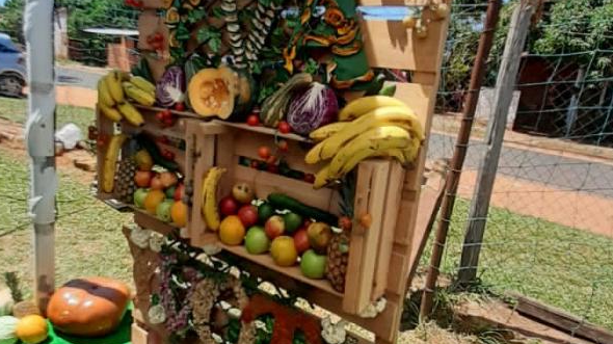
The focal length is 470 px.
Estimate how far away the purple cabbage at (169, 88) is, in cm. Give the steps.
Opposite edges: (170, 65), (170, 107)
Actual size ≈ 15.6 cm
Apparent size = 107 - 65 = 42 px
Distance = focal length × actual size / apparent size = 470 × 15.6 / 42 = 174.6 cm
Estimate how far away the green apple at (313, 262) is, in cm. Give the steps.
Opposite edges: (312, 250), (312, 279)
Actual size ≈ 8.5 cm
Apparent size = 279 - 250 = 29 px
Distance = focal length × actual size / apparent size = 470 × 8.5 / 29 = 137.8 cm
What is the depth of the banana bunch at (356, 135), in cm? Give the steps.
Opposite edges: (304, 157), (422, 126)
Actual size ≈ 32.3 cm
Apparent size = √((422 - 304)² + (157 - 126)²) = 122 px
Distance = focal length × actual size / apparent size = 470 × 32.3 / 122 = 124.4 cm
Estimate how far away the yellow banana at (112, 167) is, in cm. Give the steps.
Opposite edges: (117, 132), (103, 192)
Actual size ≈ 25.5 cm
Apparent size = √((117 - 103)² + (192 - 132)²) = 62 px
Distance = focal length × actual size / apparent size = 470 × 25.5 / 62 = 193.3 cm
